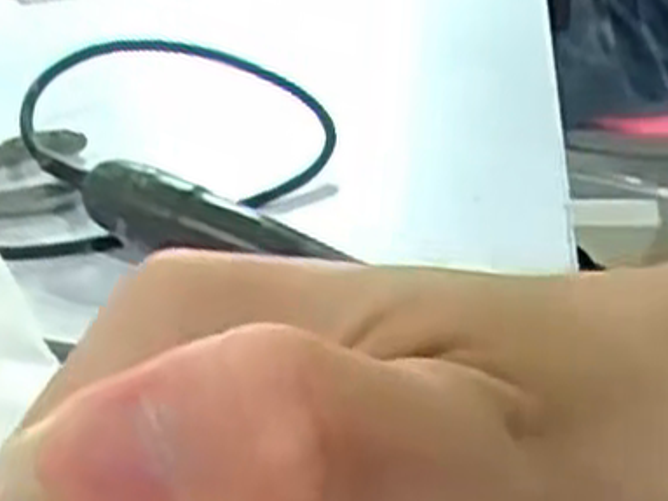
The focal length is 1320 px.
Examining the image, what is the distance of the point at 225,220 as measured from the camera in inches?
17.53

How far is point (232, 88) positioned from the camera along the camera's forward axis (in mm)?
555

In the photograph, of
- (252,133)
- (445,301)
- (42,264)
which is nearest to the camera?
(445,301)

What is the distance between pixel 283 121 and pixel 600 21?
0.77 metres

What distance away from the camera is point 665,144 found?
1328 millimetres

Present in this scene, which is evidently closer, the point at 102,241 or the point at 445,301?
the point at 445,301

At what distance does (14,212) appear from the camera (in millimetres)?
512

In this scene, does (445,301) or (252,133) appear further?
(252,133)

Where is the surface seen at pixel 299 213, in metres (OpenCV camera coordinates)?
(-0.014, -0.014, 0.518)

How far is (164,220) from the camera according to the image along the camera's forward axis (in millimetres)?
456

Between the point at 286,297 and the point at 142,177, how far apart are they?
1.016 feet

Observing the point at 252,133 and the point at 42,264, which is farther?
the point at 252,133

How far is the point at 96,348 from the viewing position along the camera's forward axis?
0.16 meters

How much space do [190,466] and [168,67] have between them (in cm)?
44.6

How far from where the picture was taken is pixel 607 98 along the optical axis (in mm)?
1325

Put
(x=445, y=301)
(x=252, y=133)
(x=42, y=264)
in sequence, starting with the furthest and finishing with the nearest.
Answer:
(x=252, y=133), (x=42, y=264), (x=445, y=301)

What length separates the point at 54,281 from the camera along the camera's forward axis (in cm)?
46.4

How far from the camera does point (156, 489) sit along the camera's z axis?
0.419 ft

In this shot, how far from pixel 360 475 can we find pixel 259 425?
0.01 m

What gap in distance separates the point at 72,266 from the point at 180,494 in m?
0.35

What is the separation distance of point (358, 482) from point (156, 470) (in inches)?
0.79

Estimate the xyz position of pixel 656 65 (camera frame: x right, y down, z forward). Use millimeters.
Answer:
(303, -174, 1271)

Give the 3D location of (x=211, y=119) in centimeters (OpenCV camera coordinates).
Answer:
(-5.2, -5.6, 56.1)
